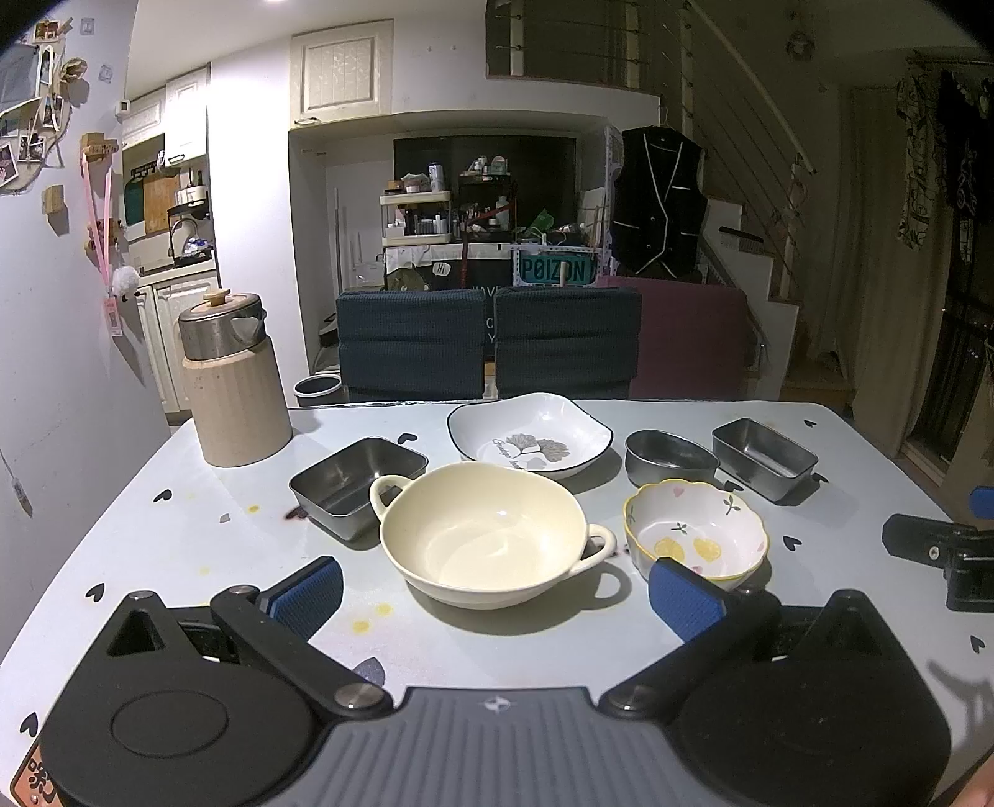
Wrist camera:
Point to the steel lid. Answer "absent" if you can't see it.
(212, 336)
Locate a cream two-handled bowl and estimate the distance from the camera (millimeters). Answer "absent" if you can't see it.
(485, 533), 439 millimetres
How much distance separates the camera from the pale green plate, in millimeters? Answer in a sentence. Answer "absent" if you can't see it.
absent
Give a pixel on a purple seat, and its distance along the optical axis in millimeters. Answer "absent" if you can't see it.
(690, 342), 1852 millimetres
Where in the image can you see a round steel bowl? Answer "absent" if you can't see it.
(670, 447)
